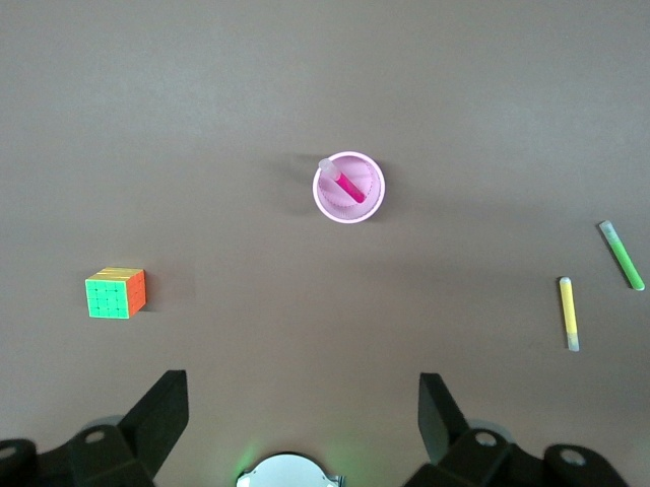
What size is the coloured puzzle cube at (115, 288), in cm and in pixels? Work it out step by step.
Actual size ≈ 7.6 cm
Edge pixels: (115, 268), (115, 318)
Apparent size = 318 − 268 = 50 px
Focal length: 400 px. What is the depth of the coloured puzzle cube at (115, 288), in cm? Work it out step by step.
Depth = focal length × actual size / apparent size = 400 × 7.6 / 50 = 60.8 cm
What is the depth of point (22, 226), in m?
0.603
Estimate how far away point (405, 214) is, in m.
0.600
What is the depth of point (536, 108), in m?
0.560
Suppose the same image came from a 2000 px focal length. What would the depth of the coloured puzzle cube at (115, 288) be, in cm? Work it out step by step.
Depth = focal length × actual size / apparent size = 2000 × 7.6 / 50 = 304.0 cm
